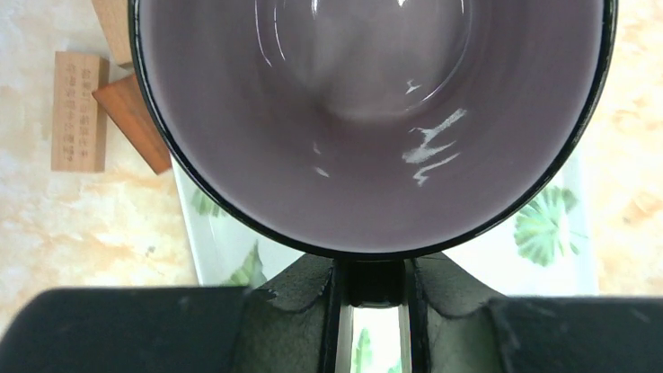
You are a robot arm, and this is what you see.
How far does the small wooden block near (x=80, y=67) extend at its longest (centimeters)? Digits only.
7.4

How much distance separates the camera from the small wooden block near (x=80, y=67) (centimeters)? Digits only.
24.2

